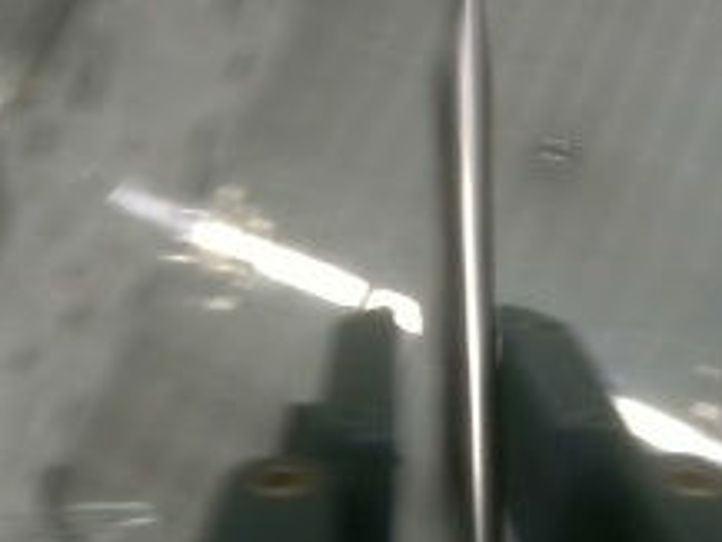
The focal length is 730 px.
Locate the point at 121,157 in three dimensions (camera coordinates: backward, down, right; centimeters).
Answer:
(-18.4, -2.8, -6.0)

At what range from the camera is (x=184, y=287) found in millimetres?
173

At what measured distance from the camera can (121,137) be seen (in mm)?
186

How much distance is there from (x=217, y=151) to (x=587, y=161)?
0.300 ft

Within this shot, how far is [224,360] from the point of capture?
6.60 inches

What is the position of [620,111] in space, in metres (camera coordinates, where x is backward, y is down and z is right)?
(-0.183, -0.040, 0.066)

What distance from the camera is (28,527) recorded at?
15.9 cm

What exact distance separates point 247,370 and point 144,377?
0.078 feet

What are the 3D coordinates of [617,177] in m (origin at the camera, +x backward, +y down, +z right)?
(-0.178, -0.023, 0.063)

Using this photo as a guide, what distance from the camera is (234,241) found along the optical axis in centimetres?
17.6

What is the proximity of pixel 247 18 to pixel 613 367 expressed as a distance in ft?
0.421

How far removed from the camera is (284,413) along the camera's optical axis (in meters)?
0.164

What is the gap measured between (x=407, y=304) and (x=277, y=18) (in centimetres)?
8.4

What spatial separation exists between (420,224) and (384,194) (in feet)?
0.038

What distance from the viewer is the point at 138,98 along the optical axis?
189mm

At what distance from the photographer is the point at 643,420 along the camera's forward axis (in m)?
0.161

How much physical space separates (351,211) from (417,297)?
2.7 centimetres

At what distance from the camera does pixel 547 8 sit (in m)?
0.191
